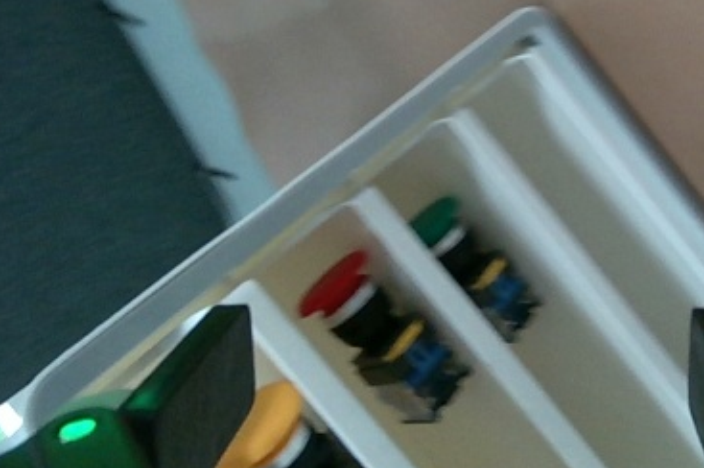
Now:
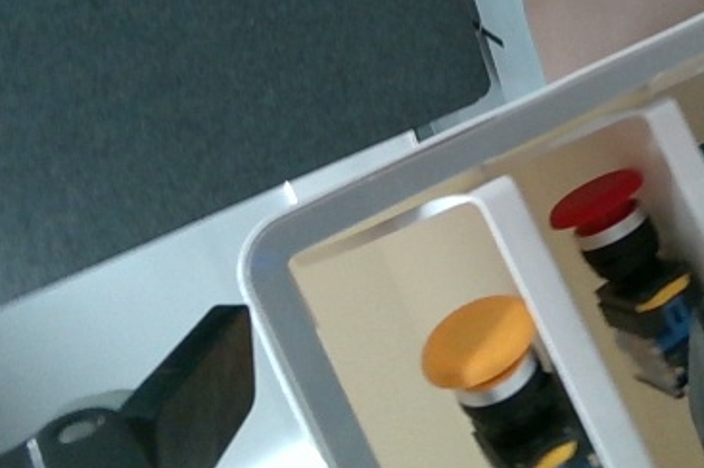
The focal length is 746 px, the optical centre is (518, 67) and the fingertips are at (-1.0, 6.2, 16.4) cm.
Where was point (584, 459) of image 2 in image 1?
out of view
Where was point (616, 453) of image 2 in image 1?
out of view
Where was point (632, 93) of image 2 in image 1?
[339, 189]
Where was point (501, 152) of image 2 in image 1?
[240, 263]
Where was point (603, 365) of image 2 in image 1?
[370, 416]
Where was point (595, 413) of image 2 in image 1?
[371, 454]
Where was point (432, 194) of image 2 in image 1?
[187, 312]
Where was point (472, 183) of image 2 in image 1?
[221, 293]
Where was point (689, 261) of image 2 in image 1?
[419, 311]
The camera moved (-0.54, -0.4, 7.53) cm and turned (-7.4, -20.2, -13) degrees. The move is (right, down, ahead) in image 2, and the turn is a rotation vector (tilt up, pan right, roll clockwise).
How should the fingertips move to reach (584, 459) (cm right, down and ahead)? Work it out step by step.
In image 1: out of view, so can't triangulate
Estimated depth ≈ 23.5 cm
Right of the camera ≈ 2.1 cm
Down from the camera ≈ 12.5 cm
Offset = (right, down, depth) - fingertips = (2.1, 12.5, 23.5) - (-1.0, 6.2, 16.4) = (3.1, 6.3, 7.1) cm
Would the fingertips close on that exact spot? no
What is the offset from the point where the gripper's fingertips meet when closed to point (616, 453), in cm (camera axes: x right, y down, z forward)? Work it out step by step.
In image 1: out of view, so can't triangulate
Estimated depth ≈ 20.5 cm
Right of the camera = (x - centre x) · depth / focal length = (616 - 518) · 20.5 / 746 = 2.7 cm
Down from the camera = (y - centre y) · depth / focal length = (453 - 67) · 20.5 / 746 = 10.6 cm
Offset = (right, down, depth) - fingertips = (2.7, 10.6, 20.5) - (-1.0, 6.2, 16.4) = (3.7, 4.4, 4.1) cm
Would the fingertips close on that exact spot? no
